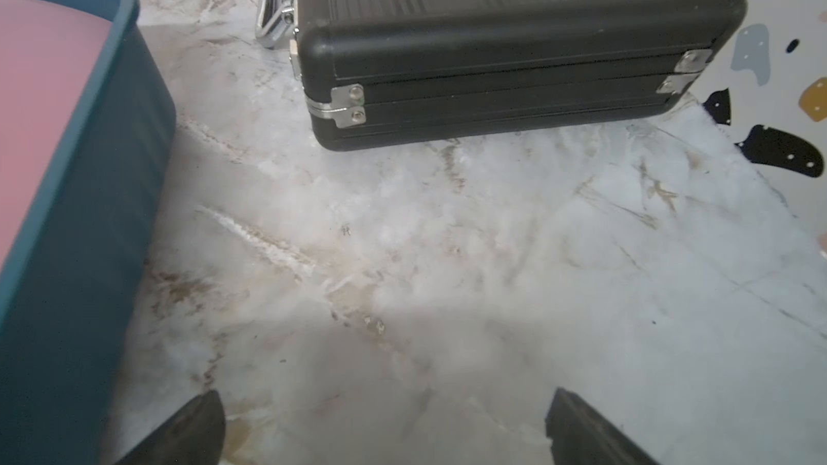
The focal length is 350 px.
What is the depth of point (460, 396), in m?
0.130
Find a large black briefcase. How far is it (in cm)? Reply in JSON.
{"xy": [468, 21], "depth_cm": 14.5}
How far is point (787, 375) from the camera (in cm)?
13.6
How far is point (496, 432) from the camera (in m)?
0.124
